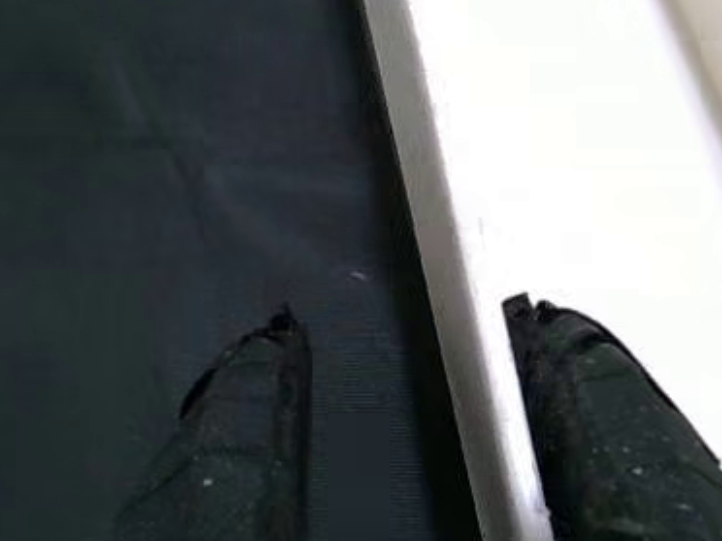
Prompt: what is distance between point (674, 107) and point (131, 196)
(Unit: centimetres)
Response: roughly 11.5 centimetres

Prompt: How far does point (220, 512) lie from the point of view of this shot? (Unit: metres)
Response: roughly 0.066 metres

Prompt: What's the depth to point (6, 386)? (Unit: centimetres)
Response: roughly 11.9 centimetres

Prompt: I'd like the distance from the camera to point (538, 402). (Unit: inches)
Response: roughly 3.2 inches

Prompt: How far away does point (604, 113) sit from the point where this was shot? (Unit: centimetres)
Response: roughly 17.1 centimetres

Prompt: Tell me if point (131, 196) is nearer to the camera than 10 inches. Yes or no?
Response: yes

